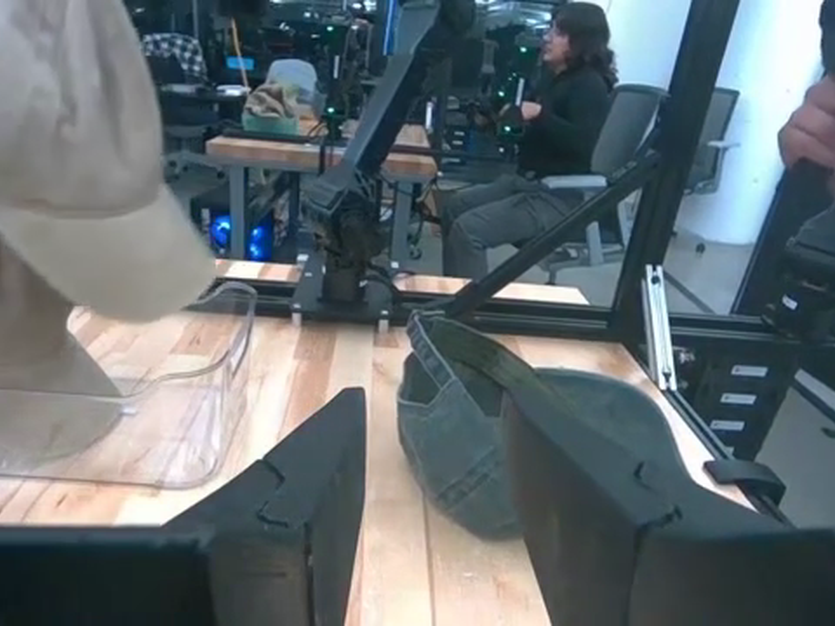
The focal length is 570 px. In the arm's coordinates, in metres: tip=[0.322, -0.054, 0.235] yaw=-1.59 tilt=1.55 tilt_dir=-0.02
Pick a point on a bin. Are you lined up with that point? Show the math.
Bin: pixel (87, 418)
Where the gripper would land if it went straight down: below the picture
Error right in the picture ~ -0.217 m
Error up in the picture ~ 0.254 m
Picture right, in the arm's axes = (cos(yaw), sin(yaw)) = (cos(-1.59), sin(-1.59)) = (-0.019, -1.000)
Picture up, in the arm's axes = (-sin(yaw), cos(yaw)) = (1.000, -0.019)
Move = error right * picture right + error up * picture up = -0.217 * (-0.019, -1.000) + 0.254 * (1.000, -0.019) = (0.258, 0.212) m
Target = tip + move = (0.322, -0.054) + (0.258, 0.212) = (0.580, 0.158) m
Distance to move = sqrt(0.258**2 + 0.212**2) = 0.334 m
Lined up (within 0.02 m)? 0.334 >= 0.02, so no
